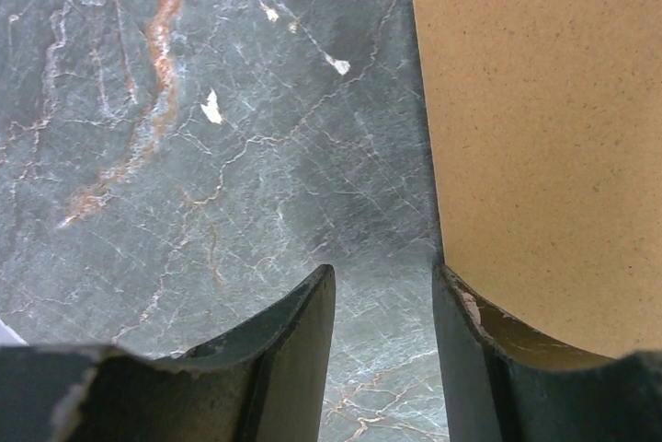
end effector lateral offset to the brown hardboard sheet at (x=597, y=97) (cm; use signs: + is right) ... 6.0
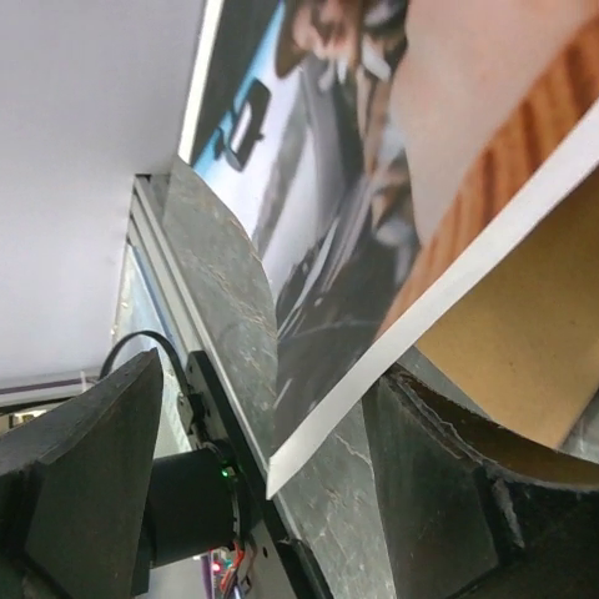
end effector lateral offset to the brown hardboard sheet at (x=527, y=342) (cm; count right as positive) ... 7.8
